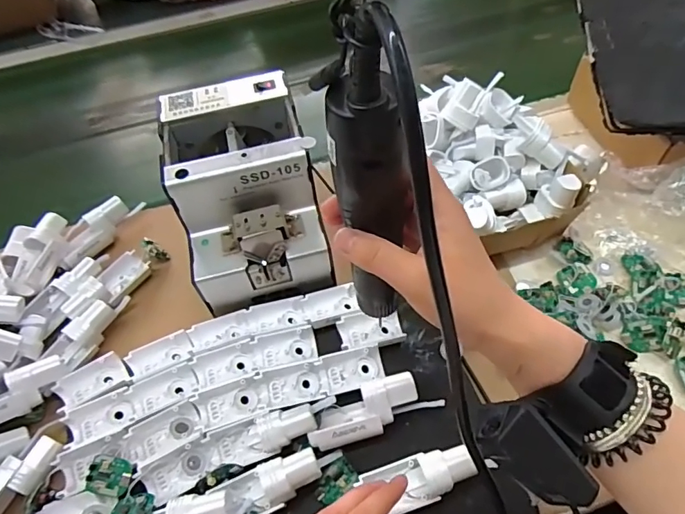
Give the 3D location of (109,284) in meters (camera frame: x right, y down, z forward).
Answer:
(-0.242, 0.029, 0.509)

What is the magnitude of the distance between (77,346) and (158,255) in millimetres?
120

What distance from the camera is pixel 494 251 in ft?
1.628

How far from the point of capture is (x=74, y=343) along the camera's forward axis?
0.462 meters

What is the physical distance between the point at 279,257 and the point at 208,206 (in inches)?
3.14

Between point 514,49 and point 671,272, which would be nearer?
point 671,272

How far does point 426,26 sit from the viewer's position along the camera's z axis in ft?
3.262

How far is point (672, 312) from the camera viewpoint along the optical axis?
452 mm

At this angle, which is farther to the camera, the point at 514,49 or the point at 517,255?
the point at 514,49

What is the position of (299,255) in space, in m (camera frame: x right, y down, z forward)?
(-0.039, -0.001, 0.445)

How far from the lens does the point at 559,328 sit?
0.269m

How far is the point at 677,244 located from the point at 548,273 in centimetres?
14.7

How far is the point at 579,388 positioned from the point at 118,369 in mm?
386

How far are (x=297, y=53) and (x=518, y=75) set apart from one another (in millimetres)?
500

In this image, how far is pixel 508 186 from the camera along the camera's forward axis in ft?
1.628

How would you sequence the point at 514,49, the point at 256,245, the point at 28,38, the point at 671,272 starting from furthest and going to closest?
the point at 514,49, the point at 28,38, the point at 671,272, the point at 256,245

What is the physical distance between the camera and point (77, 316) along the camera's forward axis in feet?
1.548

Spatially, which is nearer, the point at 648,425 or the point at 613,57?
the point at 648,425

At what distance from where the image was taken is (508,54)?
3.534 feet

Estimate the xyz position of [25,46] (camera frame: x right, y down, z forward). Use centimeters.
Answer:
(-54.3, -36.0, 83.9)

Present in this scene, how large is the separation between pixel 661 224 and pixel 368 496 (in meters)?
0.413

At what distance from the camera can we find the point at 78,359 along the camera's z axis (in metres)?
0.463

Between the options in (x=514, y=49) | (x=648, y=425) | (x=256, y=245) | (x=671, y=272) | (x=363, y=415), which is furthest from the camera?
(x=514, y=49)
